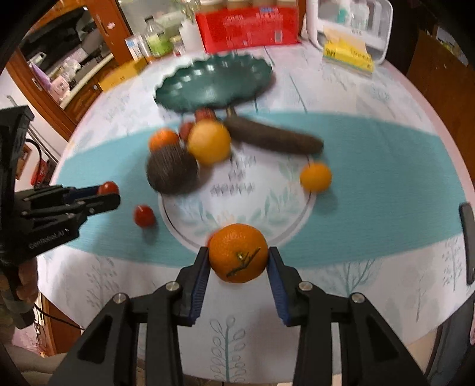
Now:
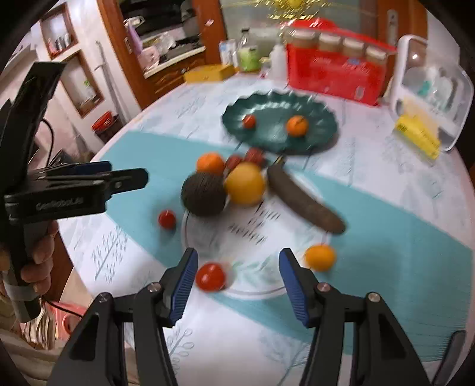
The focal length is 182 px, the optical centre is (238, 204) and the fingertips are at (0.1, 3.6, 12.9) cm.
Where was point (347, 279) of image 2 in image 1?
[349, 189]
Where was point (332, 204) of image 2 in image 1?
[300, 128]
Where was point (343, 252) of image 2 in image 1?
[333, 166]
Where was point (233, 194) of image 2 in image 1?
[201, 158]
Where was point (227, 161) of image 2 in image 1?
[179, 132]
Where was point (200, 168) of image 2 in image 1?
[155, 148]
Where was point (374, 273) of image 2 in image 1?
[368, 174]
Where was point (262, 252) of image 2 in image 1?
[258, 199]
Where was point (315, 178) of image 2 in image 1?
[271, 115]
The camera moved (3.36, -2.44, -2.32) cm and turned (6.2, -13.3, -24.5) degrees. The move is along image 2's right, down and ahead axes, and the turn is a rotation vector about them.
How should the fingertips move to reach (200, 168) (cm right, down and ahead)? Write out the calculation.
In image 1: (155, 148)
Lens distortion: too large to triangulate
Depth ~ 26.5 cm
Right of the camera ~ -5.7 cm
Down from the camera ~ -5.4 cm
From the fingertips = (right, down, depth) - fingertips = (-5.7, -5.4, 26.5) - (0.1, 3.6, 12.9) = (-5.8, -9.0, 13.6) cm
Between the fingers? no
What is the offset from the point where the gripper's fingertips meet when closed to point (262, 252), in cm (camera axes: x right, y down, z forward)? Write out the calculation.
In image 1: (258, 199)
Lens distortion: small
Corrected for the turn = (258, 199) rotated by (-6.2, 13.3, 24.5) degrees = (298, 237)
Parallax in x = 298 - 262 = 36 px
Pixels from centre = 298 - 238 = 60 px
Depth = (focal length * move right - pixels from centre * move ahead) / parallax = (182 * 3.36 - 60 * (-2.32)) / 36 = (611.52 - (-139.2)) / 36 = 750.72 / 36 = 20.9 cm
Right of the camera ~ 2.8 cm
Down from the camera ~ 5.7 cm
From the fingertips = (right, down, depth) - fingertips = (2.8, 5.7, 20.9) - (0.1, 3.6, 12.9) = (2.7, 2.1, 8.0) cm
Between the fingers? no
